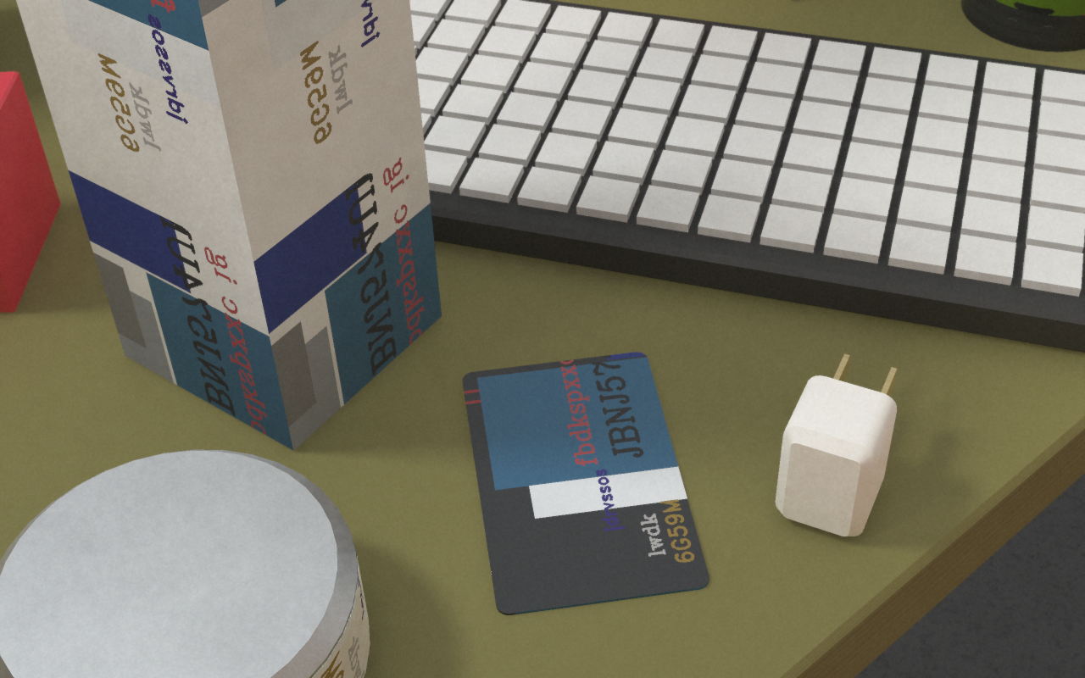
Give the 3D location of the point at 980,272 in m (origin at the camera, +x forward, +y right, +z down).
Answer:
(0.435, 0.126, -0.019)

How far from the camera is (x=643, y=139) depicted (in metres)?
0.486

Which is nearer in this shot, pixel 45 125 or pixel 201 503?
pixel 201 503

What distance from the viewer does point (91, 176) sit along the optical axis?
39.1 cm

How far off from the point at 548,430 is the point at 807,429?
8.0 centimetres

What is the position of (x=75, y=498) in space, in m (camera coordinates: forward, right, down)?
(0.358, -0.111, 0.038)

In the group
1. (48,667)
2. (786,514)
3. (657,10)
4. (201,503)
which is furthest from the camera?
(657,10)

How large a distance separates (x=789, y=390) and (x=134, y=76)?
0.197 meters

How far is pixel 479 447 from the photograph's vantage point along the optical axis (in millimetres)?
413

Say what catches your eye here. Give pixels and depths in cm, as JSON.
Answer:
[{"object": "charger", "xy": [836, 452], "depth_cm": 36.6}]

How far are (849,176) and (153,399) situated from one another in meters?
0.222

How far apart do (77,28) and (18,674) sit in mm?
147

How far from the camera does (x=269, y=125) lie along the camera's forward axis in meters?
0.352

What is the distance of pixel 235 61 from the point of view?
0.334 m

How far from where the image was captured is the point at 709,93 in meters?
0.504

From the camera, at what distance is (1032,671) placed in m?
1.420

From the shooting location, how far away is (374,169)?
0.394 meters

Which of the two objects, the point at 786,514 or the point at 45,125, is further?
the point at 45,125
